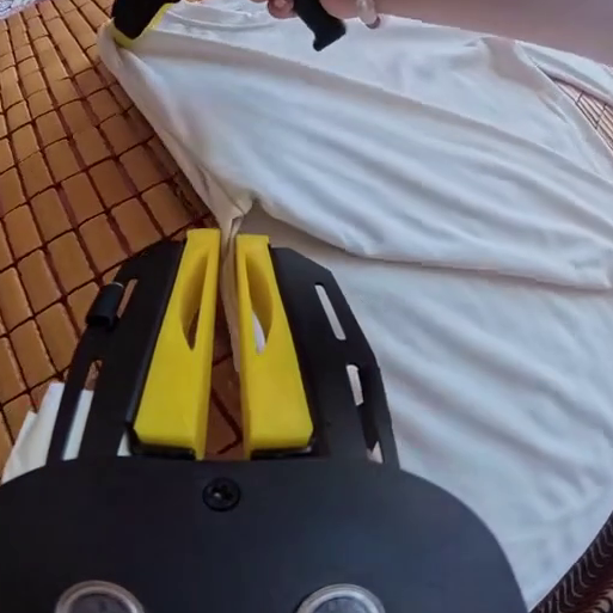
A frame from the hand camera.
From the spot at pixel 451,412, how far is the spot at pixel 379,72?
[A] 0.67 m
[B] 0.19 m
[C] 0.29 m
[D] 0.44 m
C
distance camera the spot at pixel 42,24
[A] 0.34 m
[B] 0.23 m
B
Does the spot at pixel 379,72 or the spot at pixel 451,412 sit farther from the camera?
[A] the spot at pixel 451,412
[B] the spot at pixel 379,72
B
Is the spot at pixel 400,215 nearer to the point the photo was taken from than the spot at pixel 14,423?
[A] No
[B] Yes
A
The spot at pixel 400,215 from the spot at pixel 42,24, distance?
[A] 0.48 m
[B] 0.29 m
A
